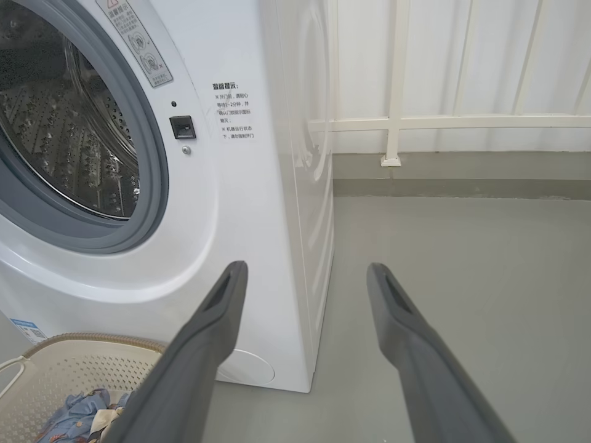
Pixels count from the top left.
[request] As seen in the photo, which lies farther from the camera: point (370, 216) or point (57, 101)?
[reply] point (370, 216)
[request] Please report the distance between the lens and point (23, 137). Give it in inches. Number only.
[reply] 18.0
[request] Estimate the distance between the camera and point (493, 270). Give it in inches. Number only.
[reply] 27.2
[request] How much more depth does point (500, 204) have than point (369, 255)? Give it in inches. Number only.
[reply] 4.9
[request] Work out how far point (502, 115) is from the camera's viewpoint. Give it in inches. Number only.
[reply] 35.9
